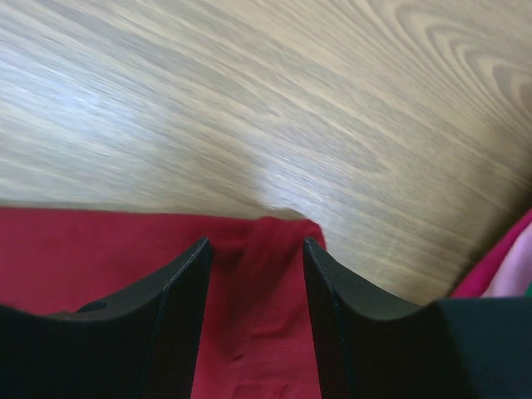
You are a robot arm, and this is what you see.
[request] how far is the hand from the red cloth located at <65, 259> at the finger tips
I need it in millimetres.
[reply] ~89 millimetres
